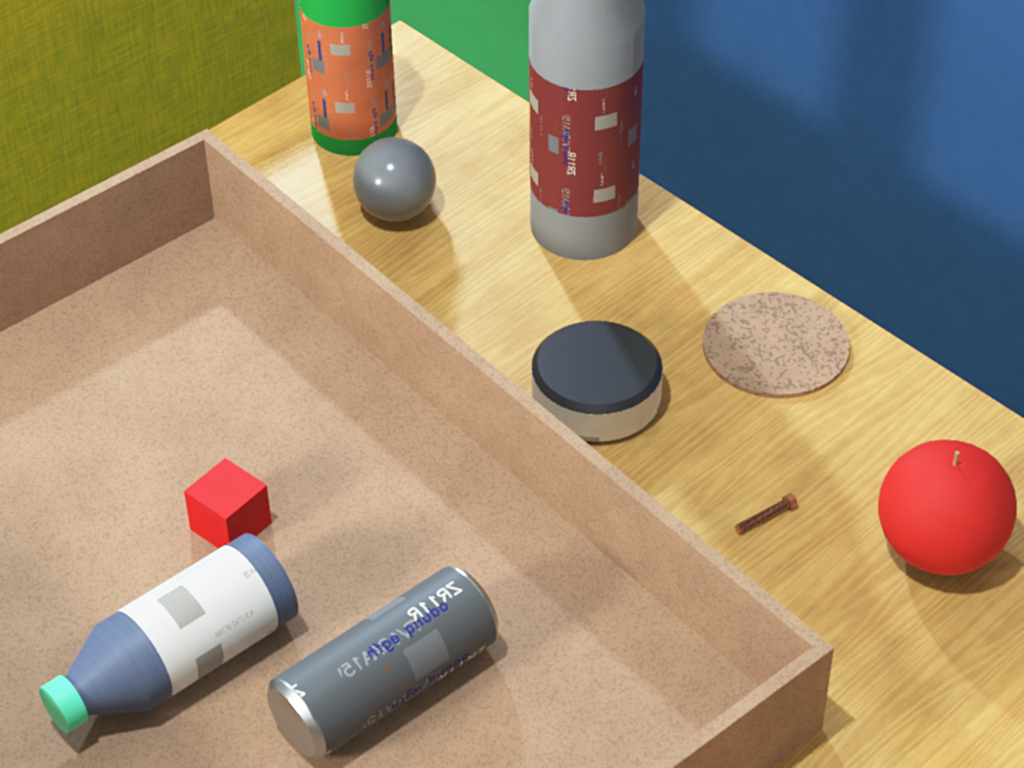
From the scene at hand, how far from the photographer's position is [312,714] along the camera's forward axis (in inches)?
50.11

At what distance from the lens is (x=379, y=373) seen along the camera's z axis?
60.07 inches

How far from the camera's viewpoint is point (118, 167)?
1885 millimetres

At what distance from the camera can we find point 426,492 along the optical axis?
145.1cm

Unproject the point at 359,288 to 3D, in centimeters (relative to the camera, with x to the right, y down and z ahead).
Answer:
(-10.0, -6.2, 150.6)

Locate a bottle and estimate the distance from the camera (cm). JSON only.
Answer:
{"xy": [175, 634], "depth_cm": 130.7}

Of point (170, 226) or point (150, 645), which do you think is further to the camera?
point (170, 226)

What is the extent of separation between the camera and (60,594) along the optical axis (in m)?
1.40

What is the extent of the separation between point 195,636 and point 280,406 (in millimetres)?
235

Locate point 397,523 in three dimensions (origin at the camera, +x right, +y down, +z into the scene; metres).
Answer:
(-0.071, 0.087, 1.433)

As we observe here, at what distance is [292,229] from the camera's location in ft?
5.06

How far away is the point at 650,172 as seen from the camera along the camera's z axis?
2078mm

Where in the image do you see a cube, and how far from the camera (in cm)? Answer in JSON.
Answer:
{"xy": [227, 504], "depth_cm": 139.8}

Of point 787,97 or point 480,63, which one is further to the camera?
point 480,63

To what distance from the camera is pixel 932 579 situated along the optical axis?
1.40 meters

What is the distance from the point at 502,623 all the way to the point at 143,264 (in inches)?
16.04

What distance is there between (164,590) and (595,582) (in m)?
0.26

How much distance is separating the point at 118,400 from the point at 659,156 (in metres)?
0.70

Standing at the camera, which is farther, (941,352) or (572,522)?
(941,352)
